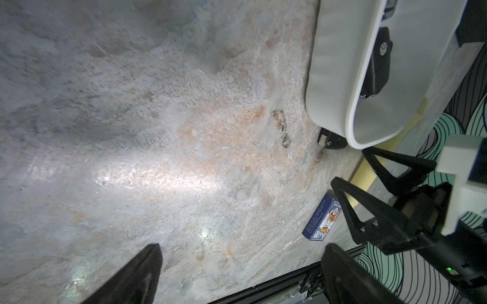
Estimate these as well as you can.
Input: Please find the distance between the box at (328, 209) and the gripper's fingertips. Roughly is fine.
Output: 11 inches
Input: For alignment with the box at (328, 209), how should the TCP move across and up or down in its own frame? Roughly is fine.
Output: 6 inches to the right, then 6 inches down
